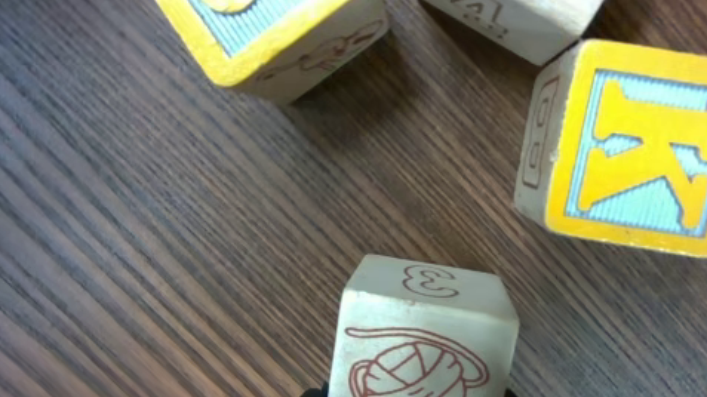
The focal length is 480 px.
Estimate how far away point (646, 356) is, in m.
0.111
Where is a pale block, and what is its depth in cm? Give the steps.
Position in the image: (426, 335)
Opposite edges: (335, 345), (507, 375)
Size in the image = √((507 − 335)² + (375 − 345)²) = 175 px
Physical size ≈ 3.0 cm
Distance from the camera = focal length × physical size ÷ size in the image = 480 × 3.0 ÷ 175 = 8.2 cm
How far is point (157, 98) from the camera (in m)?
0.105
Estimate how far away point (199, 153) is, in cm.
10.7
